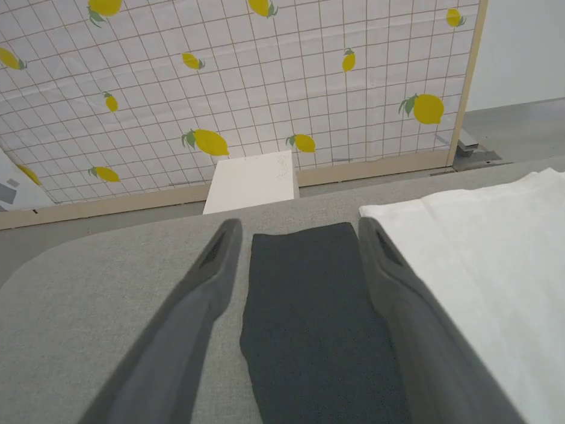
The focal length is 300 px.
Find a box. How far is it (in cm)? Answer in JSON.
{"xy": [253, 180], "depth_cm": 74.4}
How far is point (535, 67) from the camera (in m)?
0.840
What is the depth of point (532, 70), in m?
0.846
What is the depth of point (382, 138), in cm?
79.9
